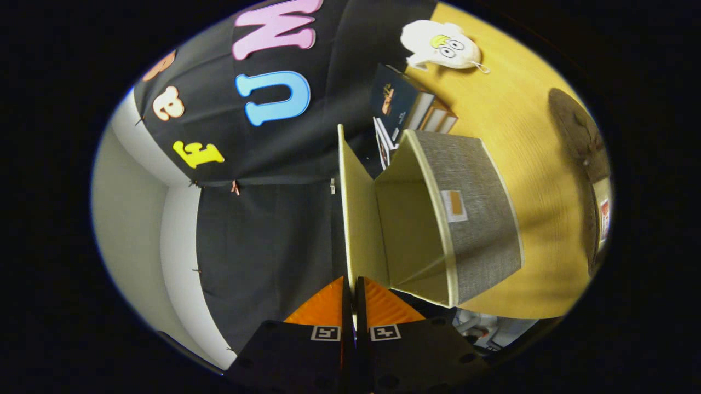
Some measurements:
the spot at pixel (x=447, y=246) z distance from camera (centimetres)	16
the spot at pixel (x=256, y=202) z distance from camera (centimetres)	109
the spot at pixel (x=264, y=296) z distance from camera (centimetres)	88
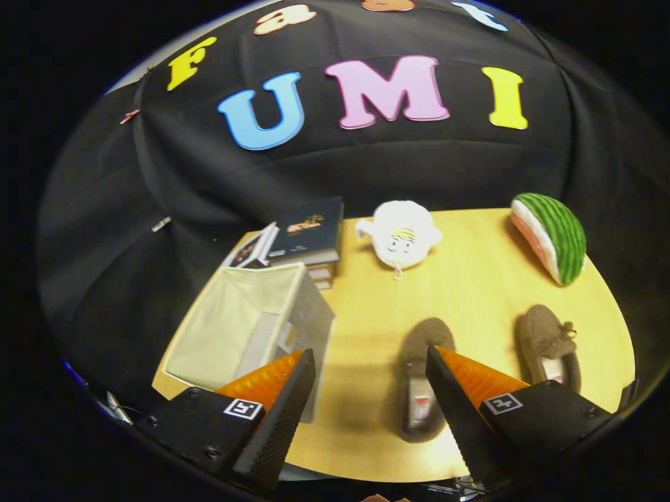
the open beige fabric storage box at (x=232, y=328) z distance from camera (centimetres)	42
the bench at (x=477, y=292) z distance from camera (centimetres)	39
the spot at pixel (x=443, y=235) z distance from camera (centimetres)	59
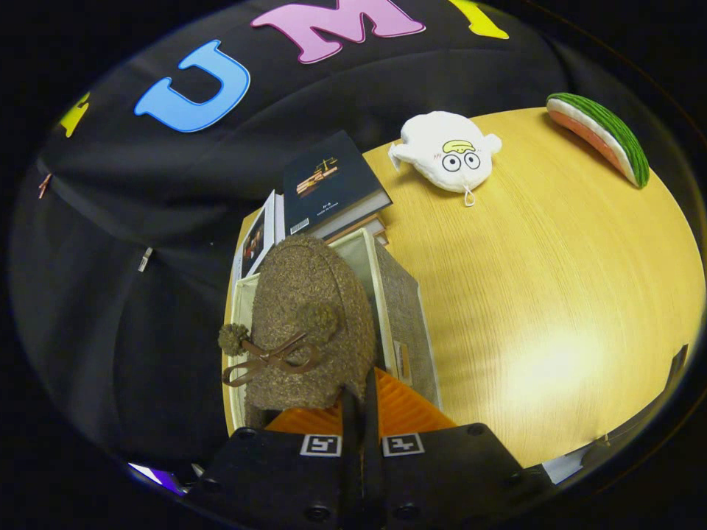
the white plush toy at (x=448, y=151) z distance from camera (centimetres)	32
the spot at pixel (x=492, y=226) z distance from camera (centimetres)	33
the brown fuzzy shoe at (x=311, y=324) z distance from camera (centimetres)	12
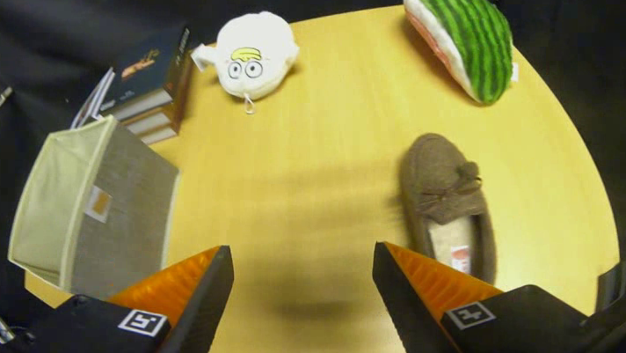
the storage box at (x=98, y=208) z distance from camera (centimetres)	27
the table at (x=305, y=159) z distance from camera (centimetres)	41
the spot at pixel (x=516, y=135) z distance from camera (centimetres)	34
